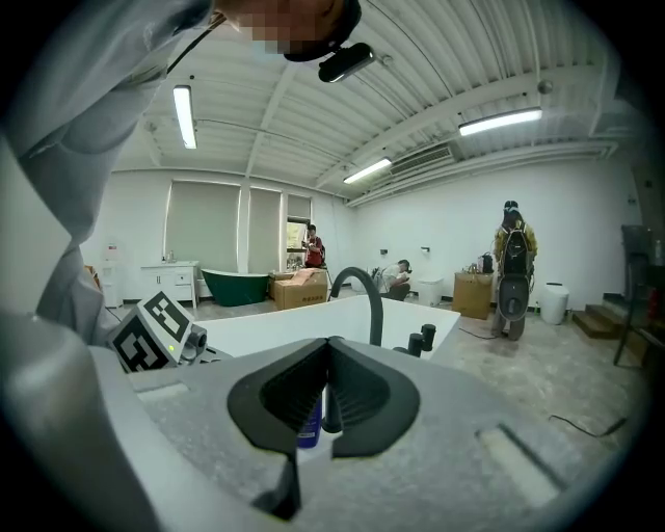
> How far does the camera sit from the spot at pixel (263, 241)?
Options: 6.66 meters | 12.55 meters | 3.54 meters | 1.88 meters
3.54 meters
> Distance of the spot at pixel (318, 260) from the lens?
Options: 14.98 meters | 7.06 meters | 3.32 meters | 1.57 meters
3.32 meters
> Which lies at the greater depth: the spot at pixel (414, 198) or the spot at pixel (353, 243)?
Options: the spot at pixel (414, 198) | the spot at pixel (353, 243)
the spot at pixel (353, 243)
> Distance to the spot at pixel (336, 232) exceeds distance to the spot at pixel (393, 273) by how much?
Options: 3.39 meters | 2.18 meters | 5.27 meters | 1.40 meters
2.18 meters
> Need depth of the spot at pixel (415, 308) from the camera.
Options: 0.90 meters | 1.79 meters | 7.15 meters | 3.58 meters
0.90 meters
